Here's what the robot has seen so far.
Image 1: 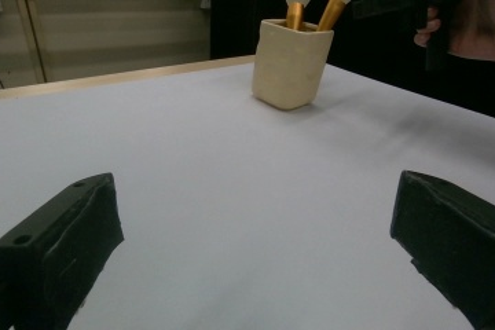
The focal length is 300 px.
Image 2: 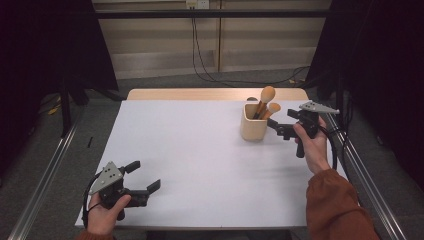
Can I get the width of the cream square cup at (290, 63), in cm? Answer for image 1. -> 10.0
